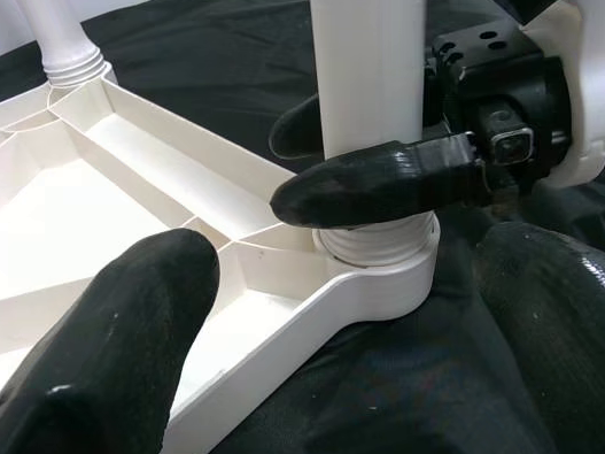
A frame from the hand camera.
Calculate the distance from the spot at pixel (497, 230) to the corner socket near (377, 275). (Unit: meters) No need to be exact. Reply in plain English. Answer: A straight line from the spot at pixel (497, 230) to the corner socket near (377, 275) would be 0.10 m long.
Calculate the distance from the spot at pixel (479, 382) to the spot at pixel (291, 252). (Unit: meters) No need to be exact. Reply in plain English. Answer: A straight line from the spot at pixel (479, 382) to the spot at pixel (291, 252) would be 0.10 m long.
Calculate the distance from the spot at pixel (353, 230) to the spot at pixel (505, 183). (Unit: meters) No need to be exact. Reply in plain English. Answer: A straight line from the spot at pixel (353, 230) to the spot at pixel (505, 183) would be 0.06 m long.
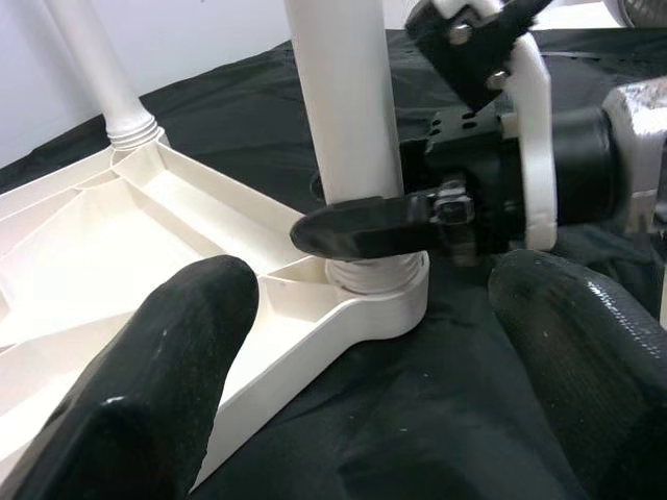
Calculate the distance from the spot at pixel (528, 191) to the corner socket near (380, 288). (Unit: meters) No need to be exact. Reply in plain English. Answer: A straight line from the spot at pixel (528, 191) to the corner socket near (380, 288) would be 0.08 m long.
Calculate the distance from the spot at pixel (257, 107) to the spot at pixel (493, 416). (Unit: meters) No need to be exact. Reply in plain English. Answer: A straight line from the spot at pixel (257, 107) to the spot at pixel (493, 416) would be 0.43 m long.
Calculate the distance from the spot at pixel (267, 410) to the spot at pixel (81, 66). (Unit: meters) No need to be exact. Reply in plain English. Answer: A straight line from the spot at pixel (267, 410) to the spot at pixel (81, 66) would be 0.36 m long.
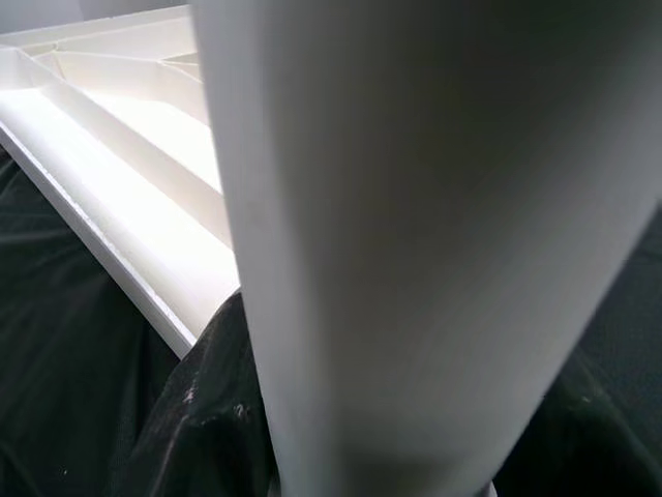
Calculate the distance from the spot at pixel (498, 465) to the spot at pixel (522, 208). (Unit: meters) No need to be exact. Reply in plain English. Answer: A straight line from the spot at pixel (498, 465) to the spot at pixel (522, 208) would be 0.04 m long.
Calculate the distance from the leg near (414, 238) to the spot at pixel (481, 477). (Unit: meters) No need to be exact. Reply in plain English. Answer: A straight line from the leg near (414, 238) to the spot at pixel (481, 477) would be 0.04 m long.
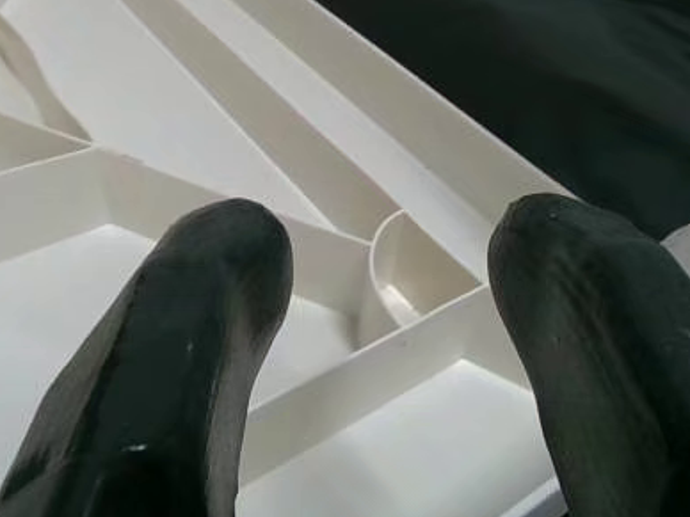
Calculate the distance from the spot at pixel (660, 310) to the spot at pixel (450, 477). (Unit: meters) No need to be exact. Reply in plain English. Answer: A straight line from the spot at pixel (660, 310) to the spot at pixel (450, 477) would be 0.11 m long.
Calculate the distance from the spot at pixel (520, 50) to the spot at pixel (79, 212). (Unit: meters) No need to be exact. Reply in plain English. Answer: A straight line from the spot at pixel (520, 50) to the spot at pixel (79, 212) would be 0.22 m long.
